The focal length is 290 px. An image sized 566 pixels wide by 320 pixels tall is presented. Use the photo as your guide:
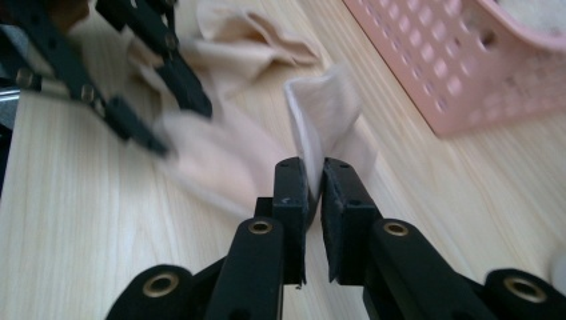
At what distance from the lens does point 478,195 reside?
0.175 meters

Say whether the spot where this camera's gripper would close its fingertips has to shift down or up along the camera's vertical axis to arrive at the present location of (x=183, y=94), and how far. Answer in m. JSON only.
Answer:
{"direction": "up", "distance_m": 0.046}

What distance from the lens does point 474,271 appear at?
151 mm

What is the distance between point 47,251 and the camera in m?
0.145

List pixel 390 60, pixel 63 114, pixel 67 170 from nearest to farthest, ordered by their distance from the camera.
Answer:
pixel 67 170 → pixel 63 114 → pixel 390 60

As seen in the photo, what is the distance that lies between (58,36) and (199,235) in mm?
114

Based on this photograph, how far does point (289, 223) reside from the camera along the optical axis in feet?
0.239

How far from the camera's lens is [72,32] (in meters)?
0.232

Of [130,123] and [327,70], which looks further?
[327,70]

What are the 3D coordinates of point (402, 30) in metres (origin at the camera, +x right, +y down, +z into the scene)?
(0.083, -0.090, 0.201)

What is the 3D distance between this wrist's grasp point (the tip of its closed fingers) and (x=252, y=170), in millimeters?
66

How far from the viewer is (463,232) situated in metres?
0.162

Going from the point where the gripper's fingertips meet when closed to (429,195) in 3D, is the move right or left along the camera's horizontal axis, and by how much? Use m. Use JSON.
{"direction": "right", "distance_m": 0.079}

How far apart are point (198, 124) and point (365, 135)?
0.356 feet

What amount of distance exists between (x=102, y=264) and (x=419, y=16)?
0.755ft

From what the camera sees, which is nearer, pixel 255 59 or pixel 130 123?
pixel 130 123

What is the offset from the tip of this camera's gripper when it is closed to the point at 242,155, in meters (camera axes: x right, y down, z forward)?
(-0.034, -0.009, 0.066)

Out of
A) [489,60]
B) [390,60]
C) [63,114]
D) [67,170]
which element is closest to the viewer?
[489,60]

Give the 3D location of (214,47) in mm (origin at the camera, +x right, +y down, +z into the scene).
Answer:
(-49, -81, 208)

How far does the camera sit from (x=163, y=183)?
16.8cm

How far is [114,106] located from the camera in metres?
0.148

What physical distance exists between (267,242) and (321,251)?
92 mm

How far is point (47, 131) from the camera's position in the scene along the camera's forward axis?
0.599 ft

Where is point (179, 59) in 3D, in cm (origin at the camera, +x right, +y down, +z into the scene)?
(-6.2, -6.0, 17.3)

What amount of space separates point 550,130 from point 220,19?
9.95 inches

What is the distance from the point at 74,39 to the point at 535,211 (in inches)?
13.57

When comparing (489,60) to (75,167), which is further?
(75,167)
